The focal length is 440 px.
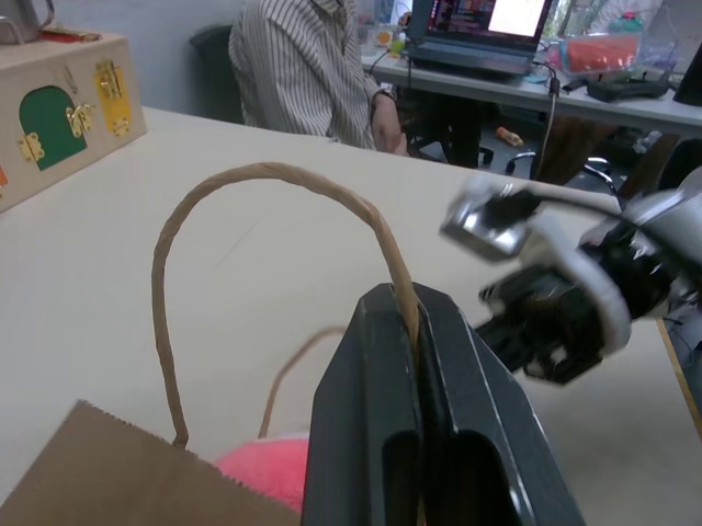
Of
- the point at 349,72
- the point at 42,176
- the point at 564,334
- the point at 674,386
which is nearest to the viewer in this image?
the point at 564,334

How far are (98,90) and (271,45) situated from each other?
0.440m

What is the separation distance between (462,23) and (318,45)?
48.2 centimetres

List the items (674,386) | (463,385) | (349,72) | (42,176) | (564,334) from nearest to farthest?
(463,385) → (564,334) → (674,386) → (42,176) → (349,72)

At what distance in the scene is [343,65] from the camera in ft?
3.284

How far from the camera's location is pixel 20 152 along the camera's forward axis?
0.528 m

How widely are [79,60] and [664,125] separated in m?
1.106

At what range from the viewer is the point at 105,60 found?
0.614 meters

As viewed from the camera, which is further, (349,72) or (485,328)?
(349,72)

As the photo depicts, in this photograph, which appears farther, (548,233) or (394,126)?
(394,126)

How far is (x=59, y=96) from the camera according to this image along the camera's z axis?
56.1 centimetres

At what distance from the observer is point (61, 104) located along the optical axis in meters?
0.566

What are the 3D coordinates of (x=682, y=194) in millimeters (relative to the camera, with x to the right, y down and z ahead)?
(182, -39, 231)

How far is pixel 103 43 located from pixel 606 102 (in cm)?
99.1

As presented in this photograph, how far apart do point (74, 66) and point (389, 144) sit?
0.759m

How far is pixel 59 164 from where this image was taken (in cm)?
58.0

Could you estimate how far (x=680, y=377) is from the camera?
34.7 centimetres

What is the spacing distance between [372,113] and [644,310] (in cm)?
100.1

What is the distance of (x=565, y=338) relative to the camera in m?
0.221

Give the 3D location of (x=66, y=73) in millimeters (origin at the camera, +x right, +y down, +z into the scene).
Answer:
(-365, -252, 563)

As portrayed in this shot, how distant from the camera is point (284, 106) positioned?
100.1cm

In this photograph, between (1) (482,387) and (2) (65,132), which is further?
(2) (65,132)

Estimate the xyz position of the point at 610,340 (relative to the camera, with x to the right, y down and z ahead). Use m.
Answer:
(0.133, 0.037, 0.215)
